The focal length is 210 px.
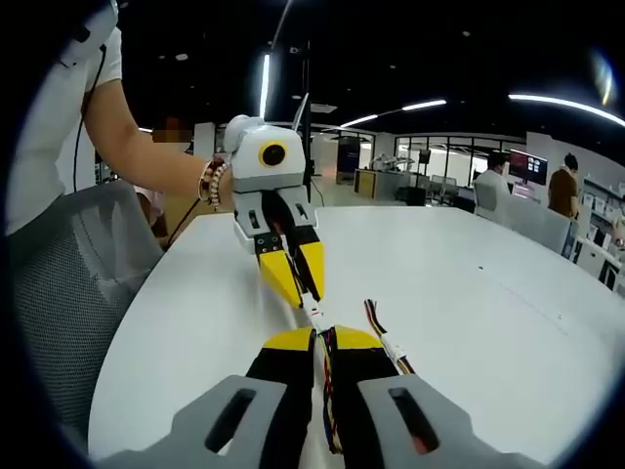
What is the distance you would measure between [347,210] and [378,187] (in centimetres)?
438.6

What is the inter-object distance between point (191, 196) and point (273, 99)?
526.3 centimetres

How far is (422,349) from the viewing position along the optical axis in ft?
0.537

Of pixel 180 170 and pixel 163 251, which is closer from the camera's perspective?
pixel 180 170

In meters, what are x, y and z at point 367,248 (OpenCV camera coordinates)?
(0.096, 0.022, 0.395)

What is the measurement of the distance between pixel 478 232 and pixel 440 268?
392mm

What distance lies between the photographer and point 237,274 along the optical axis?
11.24 inches

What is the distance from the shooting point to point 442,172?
5039 millimetres

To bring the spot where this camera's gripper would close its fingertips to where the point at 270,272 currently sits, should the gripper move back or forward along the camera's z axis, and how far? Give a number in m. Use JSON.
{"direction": "forward", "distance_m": 0.026}

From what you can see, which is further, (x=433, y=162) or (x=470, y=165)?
(x=433, y=162)

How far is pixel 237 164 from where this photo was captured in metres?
0.181

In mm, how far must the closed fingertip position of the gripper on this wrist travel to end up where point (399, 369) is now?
88

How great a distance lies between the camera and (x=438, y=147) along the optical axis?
5.016 meters

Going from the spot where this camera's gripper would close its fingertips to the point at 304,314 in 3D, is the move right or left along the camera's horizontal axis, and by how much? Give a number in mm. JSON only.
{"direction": "left", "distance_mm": 27}

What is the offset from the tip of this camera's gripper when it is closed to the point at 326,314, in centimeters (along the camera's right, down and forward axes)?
(-0.2, 3.0, 9.2)

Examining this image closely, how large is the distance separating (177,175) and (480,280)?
0.521 metres

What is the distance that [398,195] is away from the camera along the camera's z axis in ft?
16.037

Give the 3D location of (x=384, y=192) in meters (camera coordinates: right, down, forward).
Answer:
(1.603, -1.089, 4.795)

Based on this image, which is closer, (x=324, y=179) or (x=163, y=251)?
(x=163, y=251)

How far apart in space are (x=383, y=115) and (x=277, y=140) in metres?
6.091

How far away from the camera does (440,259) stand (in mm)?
354

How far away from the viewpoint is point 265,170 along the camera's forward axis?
191mm

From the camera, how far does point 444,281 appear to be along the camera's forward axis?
0.278 m

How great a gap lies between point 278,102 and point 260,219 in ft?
18.009

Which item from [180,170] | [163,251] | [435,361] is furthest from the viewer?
[163,251]

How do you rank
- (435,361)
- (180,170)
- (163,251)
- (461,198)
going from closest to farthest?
(435,361), (180,170), (163,251), (461,198)

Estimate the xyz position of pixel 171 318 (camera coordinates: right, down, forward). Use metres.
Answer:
(-0.169, 0.093, 0.180)
